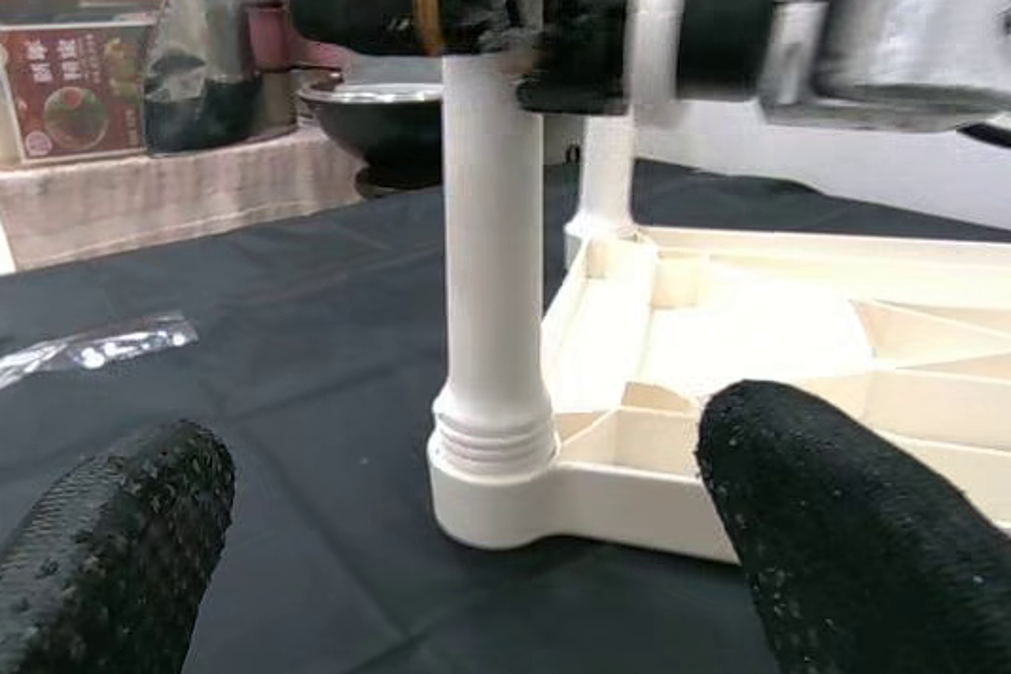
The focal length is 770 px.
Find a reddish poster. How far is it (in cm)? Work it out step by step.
Position in the image: (72, 74)
Opposite edges: (71, 25), (77, 158)
Size in the image = sqrt((77 - 71)^2 + (158 - 25)^2) = 133 px
True size ≈ 17.1 cm
Distance = focal length * true size / size in the image = 770 * 17.1 / 133 = 99.0 cm
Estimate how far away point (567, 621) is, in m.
0.271
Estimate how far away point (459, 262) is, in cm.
26.9
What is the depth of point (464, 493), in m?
0.297
